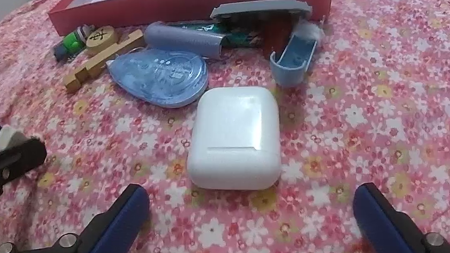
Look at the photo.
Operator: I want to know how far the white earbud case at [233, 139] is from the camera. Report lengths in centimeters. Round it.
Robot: Approximately 11 cm
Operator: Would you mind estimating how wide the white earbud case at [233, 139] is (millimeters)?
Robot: Approximately 40 mm
